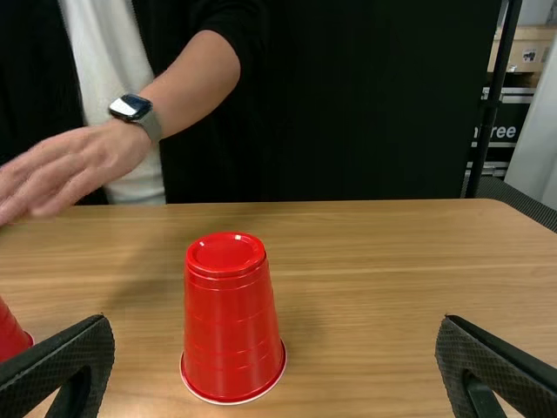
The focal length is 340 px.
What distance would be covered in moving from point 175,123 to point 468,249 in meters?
0.446

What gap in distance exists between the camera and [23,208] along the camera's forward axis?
0.954 ft

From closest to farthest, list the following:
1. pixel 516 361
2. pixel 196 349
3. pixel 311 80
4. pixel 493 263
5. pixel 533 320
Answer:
pixel 516 361, pixel 196 349, pixel 533 320, pixel 493 263, pixel 311 80

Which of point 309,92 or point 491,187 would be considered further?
point 491,187

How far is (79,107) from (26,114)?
100 mm

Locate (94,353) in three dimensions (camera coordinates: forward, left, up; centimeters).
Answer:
(8.6, 4.6, -3.7)

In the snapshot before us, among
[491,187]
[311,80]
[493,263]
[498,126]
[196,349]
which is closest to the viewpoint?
[196,349]

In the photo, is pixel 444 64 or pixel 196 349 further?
pixel 444 64

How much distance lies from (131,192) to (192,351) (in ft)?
1.549

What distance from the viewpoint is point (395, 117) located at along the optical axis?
78.9 cm

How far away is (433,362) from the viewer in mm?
305

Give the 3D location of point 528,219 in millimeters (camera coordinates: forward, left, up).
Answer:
(581, -445, -15)

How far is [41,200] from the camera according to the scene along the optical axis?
0.977ft

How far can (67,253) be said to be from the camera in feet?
1.573

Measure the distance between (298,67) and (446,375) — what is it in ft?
2.335

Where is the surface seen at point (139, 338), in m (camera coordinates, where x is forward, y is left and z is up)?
(0.334, 0.132, -0.127)

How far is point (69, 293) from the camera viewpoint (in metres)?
0.396

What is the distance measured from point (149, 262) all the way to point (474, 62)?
0.818 metres

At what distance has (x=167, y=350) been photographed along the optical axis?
0.320 metres

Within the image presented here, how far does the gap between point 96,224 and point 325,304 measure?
16.17 inches

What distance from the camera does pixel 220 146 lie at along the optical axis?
26.26 inches

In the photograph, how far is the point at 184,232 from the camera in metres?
0.538

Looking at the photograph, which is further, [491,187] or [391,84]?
[491,187]
